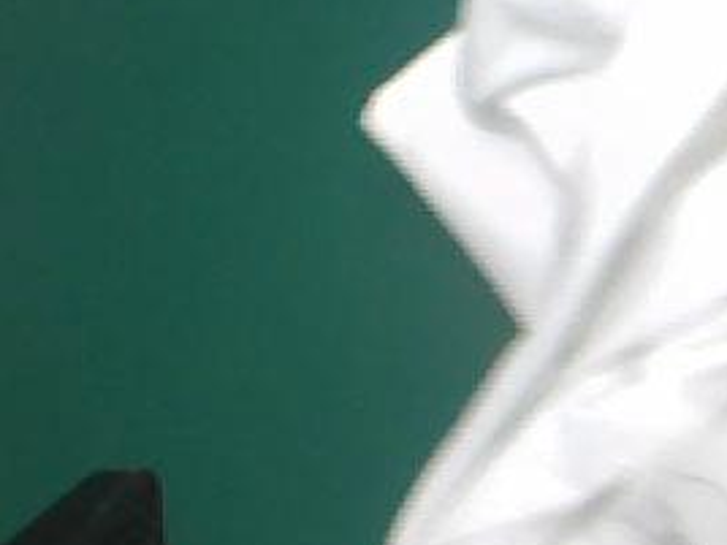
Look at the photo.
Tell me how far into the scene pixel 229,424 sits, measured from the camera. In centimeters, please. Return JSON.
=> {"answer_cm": 36.5}
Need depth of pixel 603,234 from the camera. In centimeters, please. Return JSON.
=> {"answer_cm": 21.6}
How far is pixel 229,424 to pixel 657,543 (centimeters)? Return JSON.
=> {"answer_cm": 15.5}
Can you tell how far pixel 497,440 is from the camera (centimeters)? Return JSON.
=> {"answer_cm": 23.8}
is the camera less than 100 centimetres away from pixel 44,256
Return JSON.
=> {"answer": true}
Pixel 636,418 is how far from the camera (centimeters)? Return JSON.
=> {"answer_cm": 22.5}
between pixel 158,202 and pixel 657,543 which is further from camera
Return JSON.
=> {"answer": "pixel 158,202"}
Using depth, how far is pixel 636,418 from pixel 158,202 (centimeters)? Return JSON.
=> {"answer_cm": 21.4}
